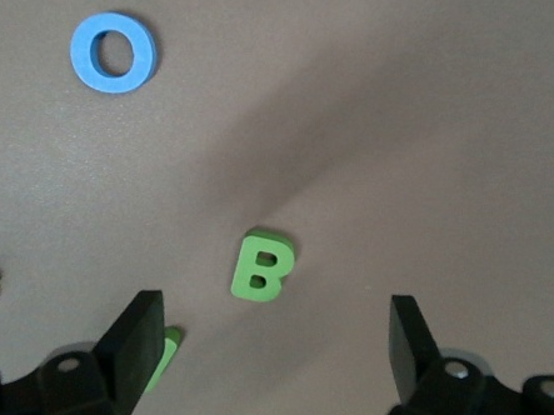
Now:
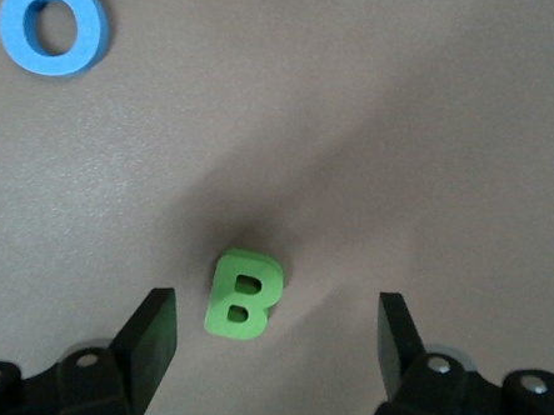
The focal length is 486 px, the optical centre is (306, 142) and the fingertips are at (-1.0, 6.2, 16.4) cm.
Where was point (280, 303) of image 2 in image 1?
[292, 272]
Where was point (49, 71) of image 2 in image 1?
[111, 89]
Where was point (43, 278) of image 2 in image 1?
[100, 250]
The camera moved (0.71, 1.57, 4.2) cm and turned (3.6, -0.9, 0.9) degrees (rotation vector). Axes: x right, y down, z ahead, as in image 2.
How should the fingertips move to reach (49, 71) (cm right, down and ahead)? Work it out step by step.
Match in image 1: (111, 89)
Lens distortion: small
Corrected for the turn = (111, 89) rotated by (-3.6, 0.9, -0.9) degrees = (120, 123)
Disparity in x = 120 - 49 = 71 px
Pixels from centre = 120 - 306 = -186 px
Depth = (focal length × move right - pixels from centre × move ahead) / disparity = (486 × 0.71 - (-186) × 4.2) / 71 = (345.06 - (-781.2)) / 71 = 1126.26 / 71 = 15.9 cm
Right of the camera = (x - centre x) × depth / focal length = (49 - 306) × 15.9 / 486 = -8.4 cm
Down from the camera = (y - centre y) × depth / focal length = (71 - 142) × 15.9 / 486 = -2.3 cm
From the fingertips = (right, down, depth) - fingertips = (-8.4, -2.3, 15.9) - (-1.0, 6.2, 16.4) = (-7.4, -8.5, -0.5) cm
Between the fingers? no
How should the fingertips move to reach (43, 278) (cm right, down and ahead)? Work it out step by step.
Match in image 1: (100, 250)
Lens distortion: small
Corrected for the turn = (100, 250) rotated by (-3.6, 0.9, -0.9) degrees = (108, 285)
Disparity in x = 108 - 43 = 65 px
Pixels from centre = 108 - 306 = -198 px
Depth = (focal length × move right - pixels from centre × move ahead) / disparity = (486 × 0.71 - (-198) × 4.2) / 65 = (345.06 - (-831.6)) / 65 = 1176.66 / 65 = 18.1 cm
Right of the camera ≈ -9.9 cm
Down from the camera ≈ 5.1 cm
From the fingertips = (right, down, depth) - fingertips = (-9.9, 5.1, 18.1) - (-1.0, 6.2, 16.4) = (-8.9, -1.1, 1.7) cm
Between the fingers? no
